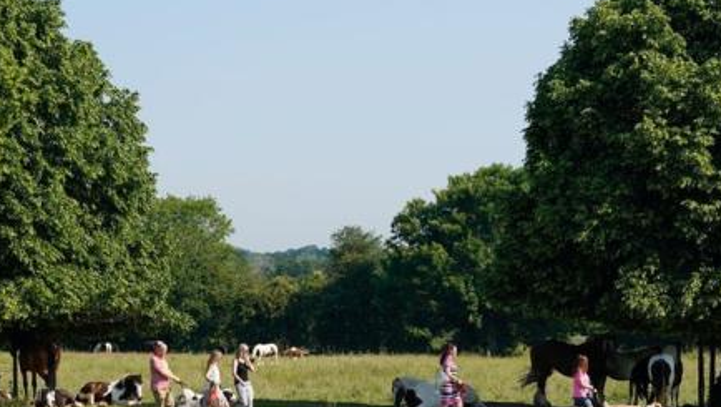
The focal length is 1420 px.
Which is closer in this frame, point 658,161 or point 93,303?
point 658,161

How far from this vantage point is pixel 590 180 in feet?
103

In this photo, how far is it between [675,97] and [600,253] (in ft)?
12.7

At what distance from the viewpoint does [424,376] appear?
47.6 m

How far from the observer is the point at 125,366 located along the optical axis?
2134 inches

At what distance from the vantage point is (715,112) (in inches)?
1200

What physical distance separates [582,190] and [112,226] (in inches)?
535

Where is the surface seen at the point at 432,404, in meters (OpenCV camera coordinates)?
(1.77, 4.92, 34.74)

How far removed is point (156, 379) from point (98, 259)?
935 cm

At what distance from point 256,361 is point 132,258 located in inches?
848

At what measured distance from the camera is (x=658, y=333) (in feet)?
109

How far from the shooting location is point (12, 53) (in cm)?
3648

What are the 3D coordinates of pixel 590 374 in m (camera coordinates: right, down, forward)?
(5.85, 4.35, 36.07)

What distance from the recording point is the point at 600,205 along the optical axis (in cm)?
3082

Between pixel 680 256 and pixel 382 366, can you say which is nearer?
pixel 680 256

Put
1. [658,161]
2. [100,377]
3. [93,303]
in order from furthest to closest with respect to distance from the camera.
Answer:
[100,377], [93,303], [658,161]

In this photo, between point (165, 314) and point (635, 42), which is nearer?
point (635, 42)

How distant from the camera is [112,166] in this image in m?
37.9

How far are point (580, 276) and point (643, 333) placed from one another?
10.5 feet

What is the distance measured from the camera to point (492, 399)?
3975cm

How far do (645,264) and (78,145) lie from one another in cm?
1497

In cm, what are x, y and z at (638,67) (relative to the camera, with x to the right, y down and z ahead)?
(611, -299, 3123)

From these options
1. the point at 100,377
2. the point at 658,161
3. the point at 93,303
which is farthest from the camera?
the point at 100,377
